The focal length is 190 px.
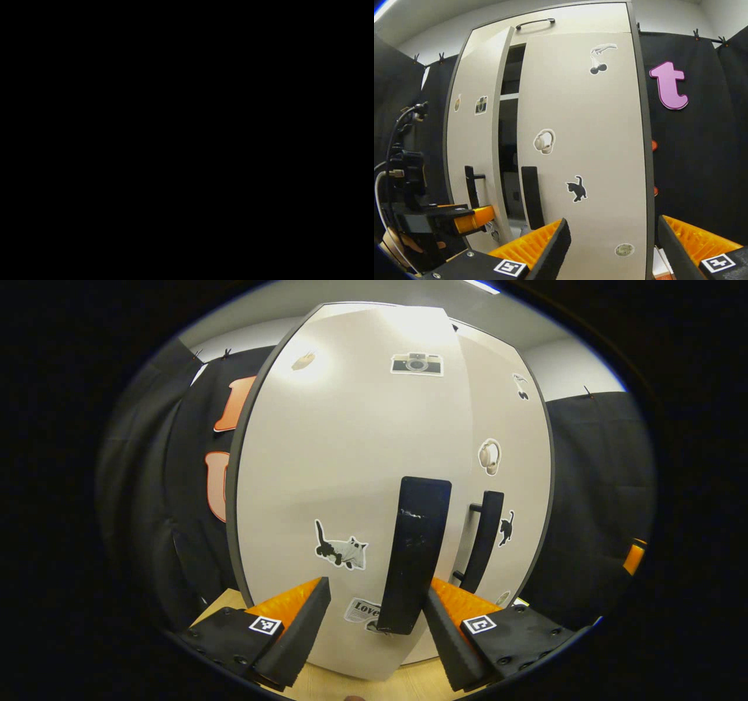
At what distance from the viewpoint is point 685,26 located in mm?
1215

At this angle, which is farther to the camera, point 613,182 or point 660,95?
point 660,95

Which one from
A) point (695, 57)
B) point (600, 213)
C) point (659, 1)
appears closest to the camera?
point (600, 213)

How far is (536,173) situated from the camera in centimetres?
35.0

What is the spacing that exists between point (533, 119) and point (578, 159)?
13.2cm

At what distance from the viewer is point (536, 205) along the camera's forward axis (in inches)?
13.47

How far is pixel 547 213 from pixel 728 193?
2.880ft

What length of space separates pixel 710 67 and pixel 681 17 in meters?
1.158

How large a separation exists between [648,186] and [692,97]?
0.710m

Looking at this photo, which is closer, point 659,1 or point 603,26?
point 603,26

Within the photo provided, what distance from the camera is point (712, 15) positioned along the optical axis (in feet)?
3.493

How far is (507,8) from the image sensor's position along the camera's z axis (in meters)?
1.693

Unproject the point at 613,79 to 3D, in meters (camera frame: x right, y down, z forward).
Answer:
(0.109, -0.149, 0.371)

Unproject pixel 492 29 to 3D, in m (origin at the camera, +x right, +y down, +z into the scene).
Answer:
(-0.286, -0.440, 0.550)

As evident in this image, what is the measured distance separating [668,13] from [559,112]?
1973 mm

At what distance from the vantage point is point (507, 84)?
782mm

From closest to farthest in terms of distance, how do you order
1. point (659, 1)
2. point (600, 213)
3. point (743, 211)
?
point (600, 213), point (743, 211), point (659, 1)

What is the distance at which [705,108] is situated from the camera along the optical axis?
2.341 ft

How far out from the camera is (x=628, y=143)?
35.6cm

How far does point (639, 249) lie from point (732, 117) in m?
0.873

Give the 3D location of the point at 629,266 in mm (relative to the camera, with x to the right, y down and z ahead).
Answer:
(134, 351, 333)

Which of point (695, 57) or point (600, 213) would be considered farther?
point (695, 57)

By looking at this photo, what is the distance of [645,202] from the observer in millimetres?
340
